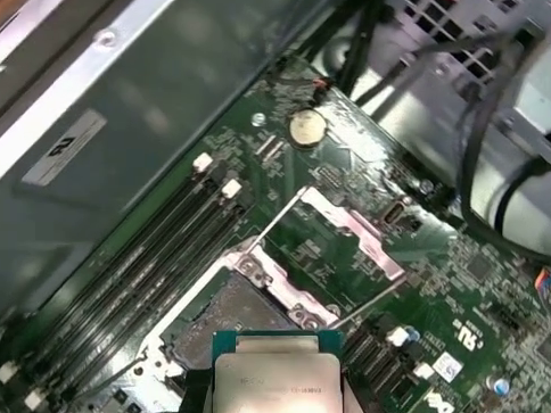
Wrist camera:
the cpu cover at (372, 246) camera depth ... 25 cm
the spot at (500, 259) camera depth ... 26 cm
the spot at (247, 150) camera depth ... 25 cm
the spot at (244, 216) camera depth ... 25 cm
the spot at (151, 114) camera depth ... 17 cm
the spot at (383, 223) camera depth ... 25 cm
